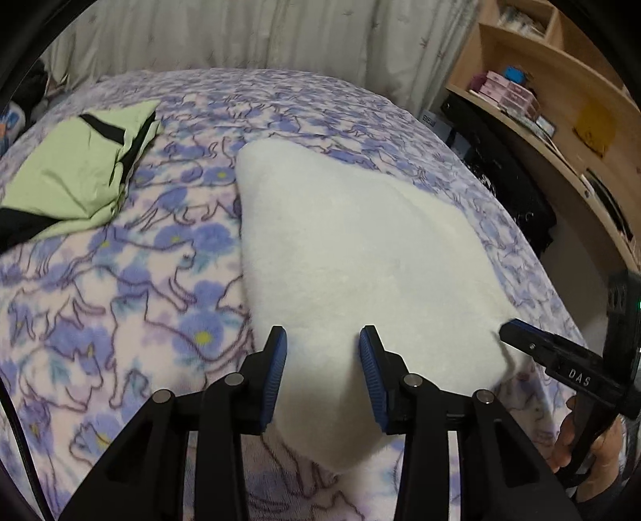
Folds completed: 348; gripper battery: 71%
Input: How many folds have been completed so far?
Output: 348 folds
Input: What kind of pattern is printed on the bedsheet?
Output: Blue-purple flowers and outlined animal figures
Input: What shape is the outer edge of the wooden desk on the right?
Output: Curved
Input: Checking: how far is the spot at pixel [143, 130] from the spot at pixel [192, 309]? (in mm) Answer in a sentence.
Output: The distance is about 308 millimeters.
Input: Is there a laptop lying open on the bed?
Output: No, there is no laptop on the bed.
